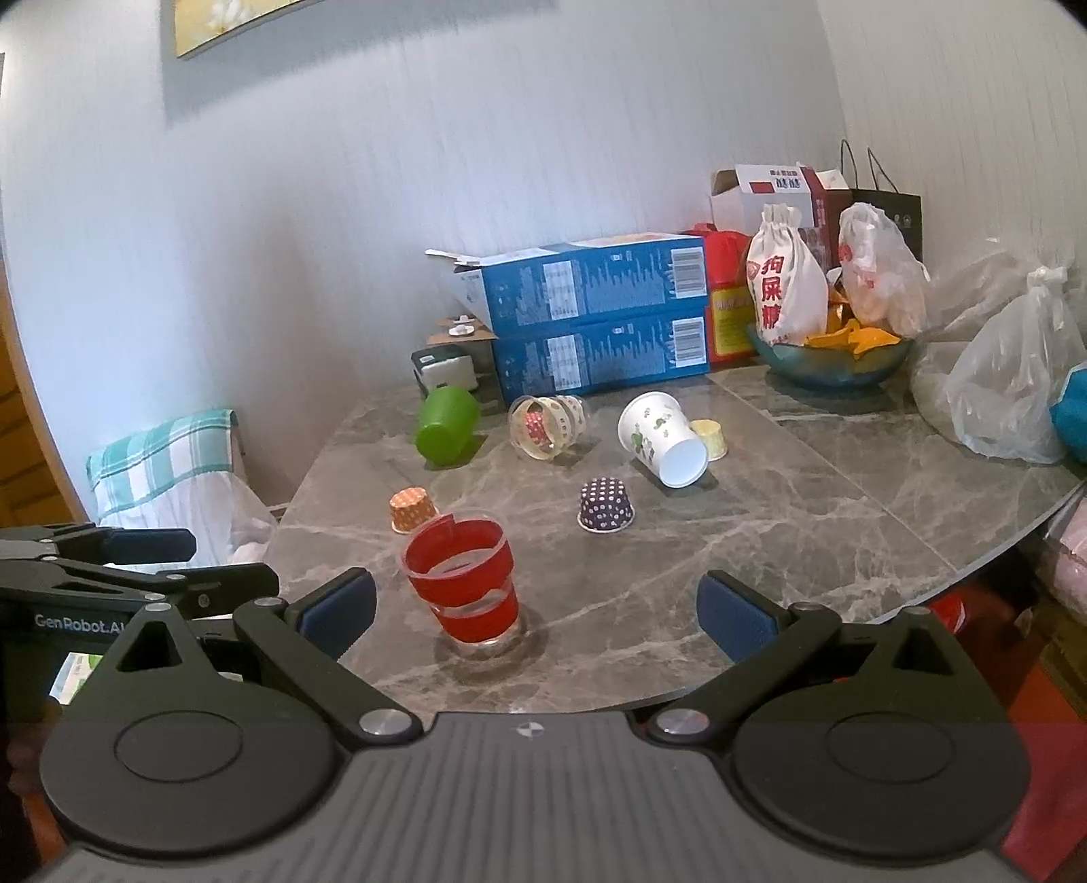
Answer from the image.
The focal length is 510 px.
Query: in this photo, which way does the white paper cup near (654, 430) have to slide to end up at the dark paper bag near (900, 206): right or left?
Result: right
Query: To get to the dark paper bag near (900, 206), must the orange dotted cup near (409, 507) move right or left in the picture?
Result: right
Query: Is the gripper opening of 9 cm too narrow to fit around the green plastic cup near (450, 412)? Reply YES or NO.
Result: NO
Query: would the dark paper bag near (900, 206) travel farther from the camera or closer to it on its way to the white paper cup near (654, 430)?
Result: closer
Query: If the orange dotted cup near (409, 507) were picked up and set down at the teal bowl near (816, 369), which way would it have moved across the image: left or right?
Result: right
Query: Starting from the orange dotted cup near (409, 507), which way in the image do you go to reach the teal bowl near (816, 369): up or down?
Result: up
Query: Depth relative to the camera, the dark paper bag near (900, 206) vs the orange dotted cup near (409, 507): closer or farther?
Result: farther
